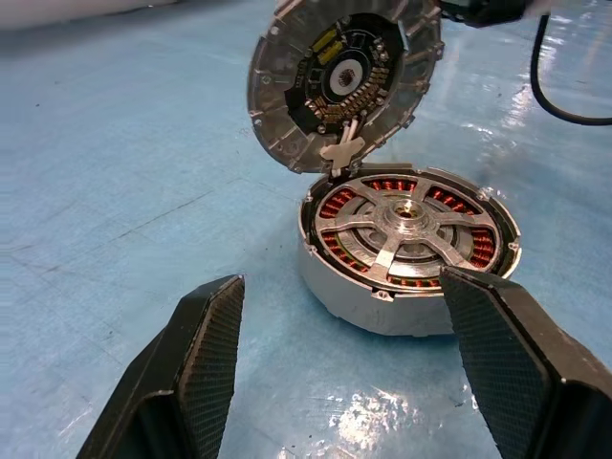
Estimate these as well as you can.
Q1. what depth is point column 450, row 384 at
Measure in millimetres.
A1. 141

Q2. What's the range from the camera to the lid at column 342, row 78? Measure in millimetres.
A2. 149

Q3. Measure the spoked rotor at column 407, row 223 to point column 450, row 384, straight line. Measure in millimetres.
A3. 65

Q4. Would you say the motor housing at column 409, row 250 sits under 200 mm away from the camera?
A4. yes

Q5. I need to know: is point column 376, row 265 nearer the camera than point column 487, row 169 is?
A5. yes

Q6. depth of the spoked rotor at column 407, row 223
Measure in millimetres.
A6. 160

Q7. Report the depth value at point column 582, row 284. Measure in millimetres.
A7. 184

